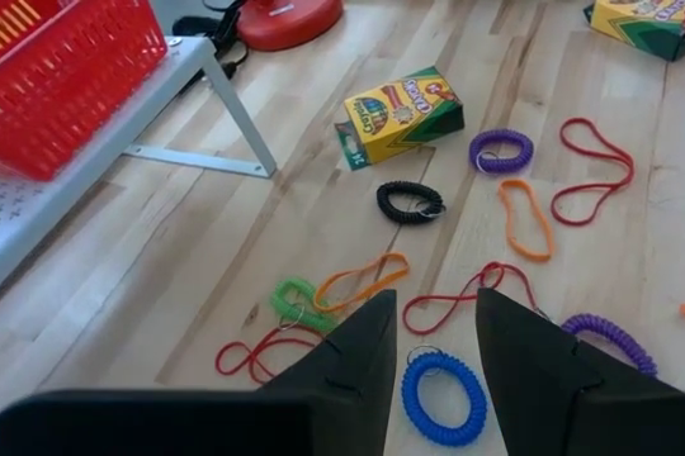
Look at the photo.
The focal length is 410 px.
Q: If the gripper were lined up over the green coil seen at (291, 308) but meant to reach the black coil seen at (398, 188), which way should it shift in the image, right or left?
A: Right
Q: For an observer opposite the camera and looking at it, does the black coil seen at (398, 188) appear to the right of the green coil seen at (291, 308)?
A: No
